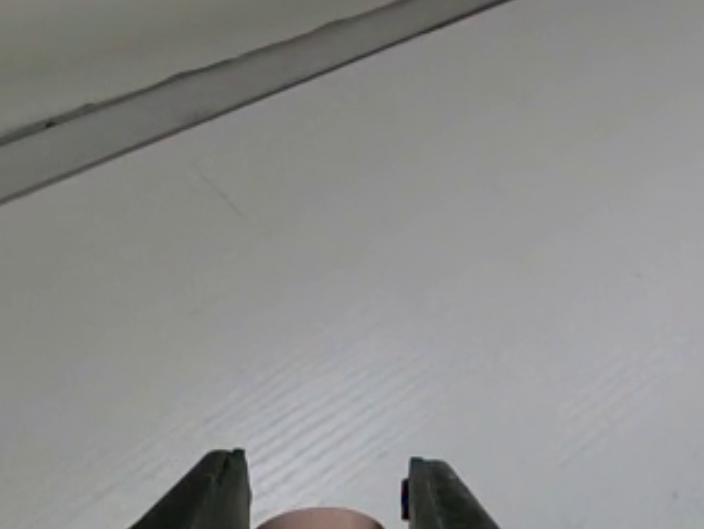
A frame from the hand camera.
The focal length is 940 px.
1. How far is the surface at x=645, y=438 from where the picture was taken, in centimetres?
36.1 centimetres.
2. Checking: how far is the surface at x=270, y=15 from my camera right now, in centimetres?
39.8 centimetres.
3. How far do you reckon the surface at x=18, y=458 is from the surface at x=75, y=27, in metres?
0.144 metres.
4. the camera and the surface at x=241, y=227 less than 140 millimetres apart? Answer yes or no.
No.
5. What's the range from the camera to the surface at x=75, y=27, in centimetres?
32.3 centimetres.
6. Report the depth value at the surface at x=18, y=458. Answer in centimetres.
26.8 centimetres.
